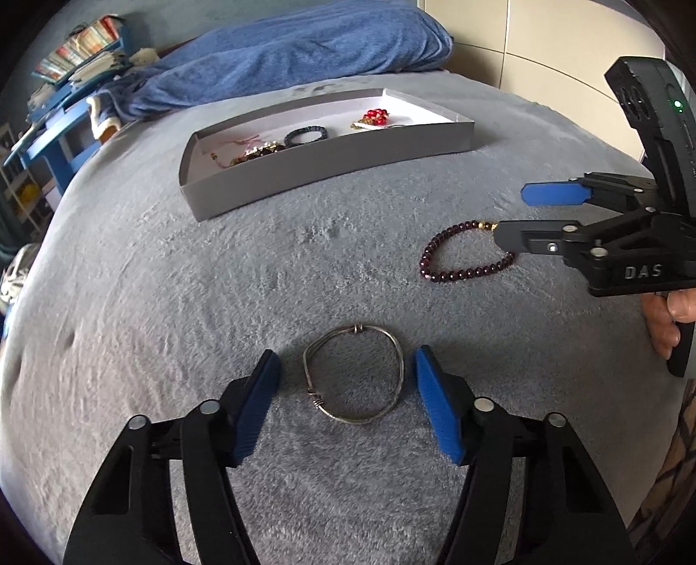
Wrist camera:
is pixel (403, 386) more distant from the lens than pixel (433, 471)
Yes
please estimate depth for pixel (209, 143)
28.4 cm
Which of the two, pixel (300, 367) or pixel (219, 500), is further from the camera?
Pixel (300, 367)
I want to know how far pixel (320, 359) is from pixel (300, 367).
1.0 cm
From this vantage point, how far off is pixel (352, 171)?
21.7 cm
